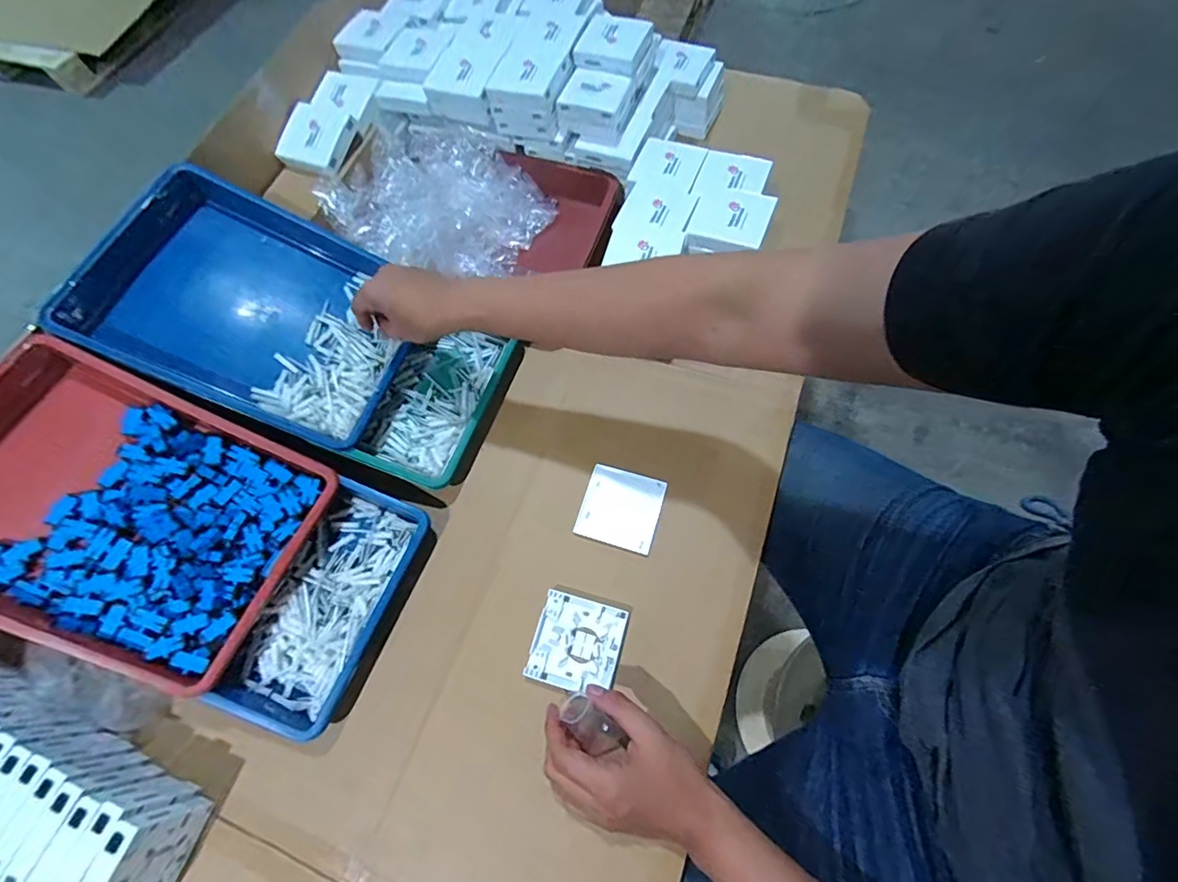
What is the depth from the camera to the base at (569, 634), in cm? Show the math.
Opposite edges: (591, 598), (563, 691)
Real size across the view ≈ 10.0 cm
Size in pixels = √((591 − 563)² + (691 − 598)²) = 97 px
Focal length ≈ 500 px
Depth = focal length × real size ÷ size in pixels = 500 × 10.0 ÷ 97 = 51.5 cm
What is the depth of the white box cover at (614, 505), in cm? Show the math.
Opposite edges: (583, 496), (658, 520)
Real size across the view ≈ 8.9 cm
Size in pixels = √((658 − 583)² + (520 − 496)²) = 79 px
Depth = focal length × real size ÷ size in pixels = 500 × 8.9 ÷ 79 = 56.3 cm
